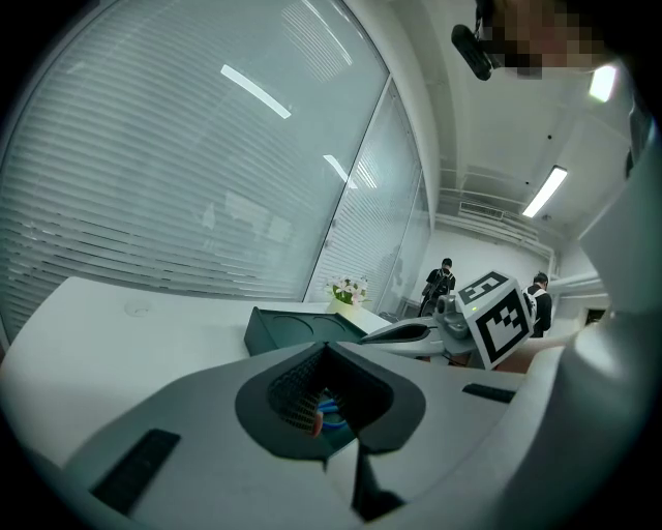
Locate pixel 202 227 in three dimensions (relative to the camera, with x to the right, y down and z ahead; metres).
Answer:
(-0.329, -0.098, 0.326)

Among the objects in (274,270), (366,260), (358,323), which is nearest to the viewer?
(274,270)

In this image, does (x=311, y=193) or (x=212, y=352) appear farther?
(x=311, y=193)

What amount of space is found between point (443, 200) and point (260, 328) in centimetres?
429.6

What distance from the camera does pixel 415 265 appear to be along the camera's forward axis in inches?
104.83

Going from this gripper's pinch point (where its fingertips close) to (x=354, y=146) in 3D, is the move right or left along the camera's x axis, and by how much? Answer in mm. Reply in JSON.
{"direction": "right", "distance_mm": 101}

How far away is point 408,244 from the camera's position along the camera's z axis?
1818mm

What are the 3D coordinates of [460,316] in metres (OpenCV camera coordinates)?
(0.149, 0.059, 0.145)

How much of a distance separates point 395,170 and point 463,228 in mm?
3336

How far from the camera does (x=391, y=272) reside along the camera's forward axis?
1.590 meters

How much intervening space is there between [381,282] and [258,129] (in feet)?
4.573

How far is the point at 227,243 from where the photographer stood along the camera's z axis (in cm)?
39.0

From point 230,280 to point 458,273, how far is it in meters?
4.152

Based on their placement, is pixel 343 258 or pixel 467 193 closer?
pixel 343 258

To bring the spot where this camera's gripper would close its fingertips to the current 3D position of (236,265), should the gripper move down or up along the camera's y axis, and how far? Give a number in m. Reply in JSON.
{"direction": "up", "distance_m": 0.053}

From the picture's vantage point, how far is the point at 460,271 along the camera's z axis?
2993mm

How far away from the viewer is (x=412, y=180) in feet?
4.477

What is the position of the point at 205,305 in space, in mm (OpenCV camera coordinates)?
(-330, 106, 338)

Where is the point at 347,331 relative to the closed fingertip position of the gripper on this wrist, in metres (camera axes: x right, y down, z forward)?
(0.033, 0.116, 0.270)

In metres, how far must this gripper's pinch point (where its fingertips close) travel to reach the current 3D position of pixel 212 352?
0.271

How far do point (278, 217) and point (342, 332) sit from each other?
15.73 inches

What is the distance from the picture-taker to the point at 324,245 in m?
0.669

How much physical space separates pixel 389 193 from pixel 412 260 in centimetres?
156.7

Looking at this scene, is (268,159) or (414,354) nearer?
(414,354)

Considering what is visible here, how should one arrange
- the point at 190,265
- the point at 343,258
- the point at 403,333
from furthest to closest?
the point at 343,258 > the point at 190,265 > the point at 403,333

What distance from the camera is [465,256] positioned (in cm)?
298.1

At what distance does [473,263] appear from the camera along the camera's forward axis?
287.2cm
